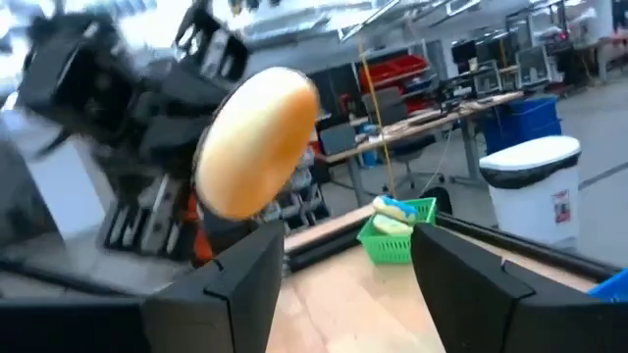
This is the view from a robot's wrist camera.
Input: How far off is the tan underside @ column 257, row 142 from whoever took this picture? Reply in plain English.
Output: Its depth is about 0.4 feet.
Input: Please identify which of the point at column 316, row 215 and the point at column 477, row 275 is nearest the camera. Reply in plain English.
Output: Should be the point at column 477, row 275.
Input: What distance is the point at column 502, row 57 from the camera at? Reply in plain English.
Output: Somewhere near 15.8 feet.
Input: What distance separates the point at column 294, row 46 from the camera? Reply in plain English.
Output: The point at column 294, row 46 sits about 15.0 feet away.
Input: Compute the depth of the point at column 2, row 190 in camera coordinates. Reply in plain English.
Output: The point at column 2, row 190 sits about 13.7 feet away.
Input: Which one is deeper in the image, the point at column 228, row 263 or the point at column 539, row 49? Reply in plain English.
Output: The point at column 539, row 49 is further away.
